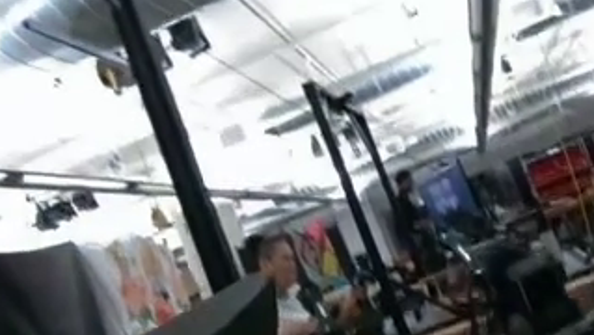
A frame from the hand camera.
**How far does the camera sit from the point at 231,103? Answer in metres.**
4.615

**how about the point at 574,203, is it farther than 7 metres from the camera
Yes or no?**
no

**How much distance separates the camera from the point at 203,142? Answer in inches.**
181.9

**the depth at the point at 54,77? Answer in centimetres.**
343.4

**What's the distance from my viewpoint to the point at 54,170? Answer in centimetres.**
444.8

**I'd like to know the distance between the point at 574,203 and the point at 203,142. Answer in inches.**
111.8

